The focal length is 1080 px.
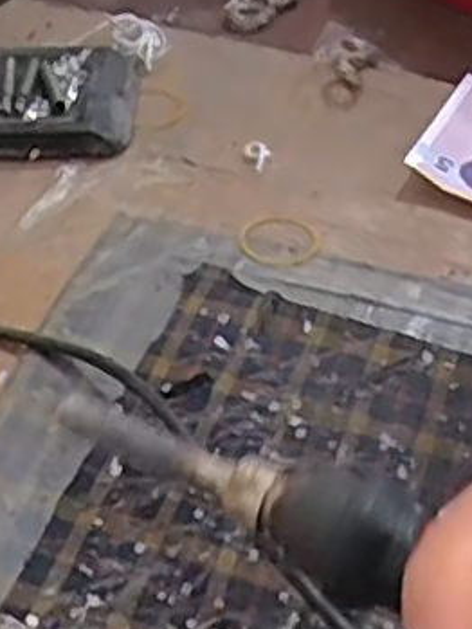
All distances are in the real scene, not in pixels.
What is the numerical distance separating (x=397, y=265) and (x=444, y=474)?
0.094 m

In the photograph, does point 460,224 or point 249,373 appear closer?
point 249,373

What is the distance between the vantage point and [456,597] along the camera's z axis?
0.563 feet

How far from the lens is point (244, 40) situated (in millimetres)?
512

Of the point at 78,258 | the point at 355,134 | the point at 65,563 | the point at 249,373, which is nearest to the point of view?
the point at 65,563

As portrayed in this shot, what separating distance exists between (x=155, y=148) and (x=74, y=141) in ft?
0.115

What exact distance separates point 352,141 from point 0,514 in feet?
0.715

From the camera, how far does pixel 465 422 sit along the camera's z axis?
0.370 metres

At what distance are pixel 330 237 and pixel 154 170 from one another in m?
0.084

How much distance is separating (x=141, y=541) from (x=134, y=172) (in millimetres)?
172

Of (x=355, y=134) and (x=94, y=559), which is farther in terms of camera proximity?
(x=355, y=134)

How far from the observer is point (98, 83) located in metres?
0.474

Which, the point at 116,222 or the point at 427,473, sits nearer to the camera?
the point at 427,473

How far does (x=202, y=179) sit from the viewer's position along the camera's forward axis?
1.490 feet

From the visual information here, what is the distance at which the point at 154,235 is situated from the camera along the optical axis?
1.416 ft

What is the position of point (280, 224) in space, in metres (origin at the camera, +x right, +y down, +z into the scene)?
(0.018, -0.036, 0.438)

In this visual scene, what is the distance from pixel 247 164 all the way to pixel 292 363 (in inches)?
4.19

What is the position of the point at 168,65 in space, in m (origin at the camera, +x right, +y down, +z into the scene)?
(-0.032, -0.117, 0.500)

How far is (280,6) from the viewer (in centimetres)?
53.0

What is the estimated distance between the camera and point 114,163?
46.0cm

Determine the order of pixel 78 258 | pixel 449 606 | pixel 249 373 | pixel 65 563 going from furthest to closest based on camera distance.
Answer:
pixel 78 258 → pixel 249 373 → pixel 65 563 → pixel 449 606

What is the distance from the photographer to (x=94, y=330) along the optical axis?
1.313 feet

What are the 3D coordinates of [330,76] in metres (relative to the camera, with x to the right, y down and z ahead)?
(0.043, -0.109, 0.487)
